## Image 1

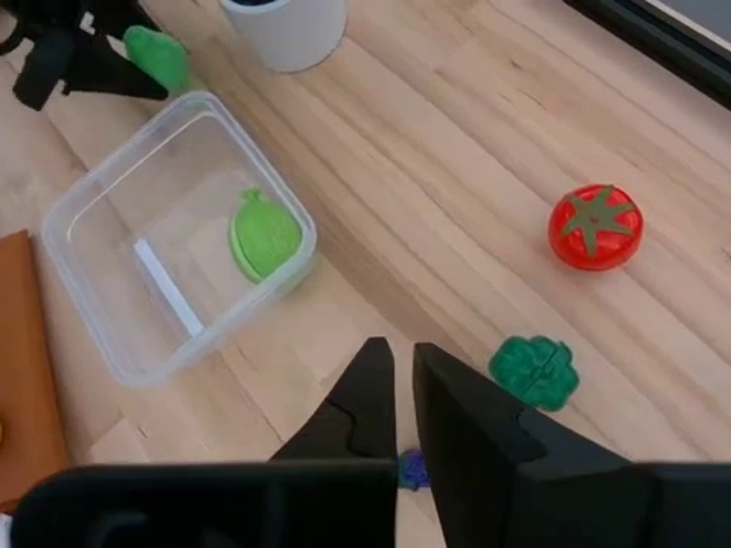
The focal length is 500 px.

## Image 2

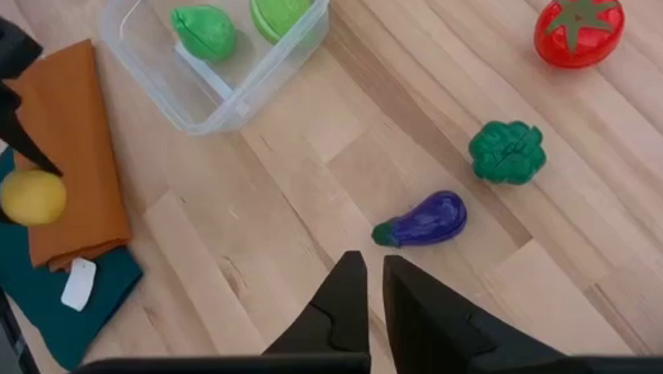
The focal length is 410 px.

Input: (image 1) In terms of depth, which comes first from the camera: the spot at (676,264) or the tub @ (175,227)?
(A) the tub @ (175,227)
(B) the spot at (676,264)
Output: (B) the spot at (676,264)
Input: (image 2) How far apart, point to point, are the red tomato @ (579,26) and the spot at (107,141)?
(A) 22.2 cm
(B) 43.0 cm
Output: (B) 43.0 cm
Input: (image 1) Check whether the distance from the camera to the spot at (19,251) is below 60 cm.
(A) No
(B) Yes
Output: (B) Yes
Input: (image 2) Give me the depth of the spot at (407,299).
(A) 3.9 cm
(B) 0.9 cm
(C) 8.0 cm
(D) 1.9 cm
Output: (C) 8.0 cm
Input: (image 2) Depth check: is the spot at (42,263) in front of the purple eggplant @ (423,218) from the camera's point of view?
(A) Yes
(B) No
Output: (B) No
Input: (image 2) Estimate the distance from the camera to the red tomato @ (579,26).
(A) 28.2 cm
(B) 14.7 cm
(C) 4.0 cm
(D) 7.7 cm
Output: (A) 28.2 cm
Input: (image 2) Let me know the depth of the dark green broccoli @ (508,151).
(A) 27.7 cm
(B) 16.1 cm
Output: (A) 27.7 cm
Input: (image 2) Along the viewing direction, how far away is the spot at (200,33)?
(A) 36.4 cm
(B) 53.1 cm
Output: (A) 36.4 cm
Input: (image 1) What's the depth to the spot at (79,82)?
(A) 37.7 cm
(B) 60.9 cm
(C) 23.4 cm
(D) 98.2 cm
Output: (A) 37.7 cm
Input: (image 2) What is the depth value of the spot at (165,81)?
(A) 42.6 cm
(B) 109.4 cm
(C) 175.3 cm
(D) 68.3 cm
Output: (A) 42.6 cm
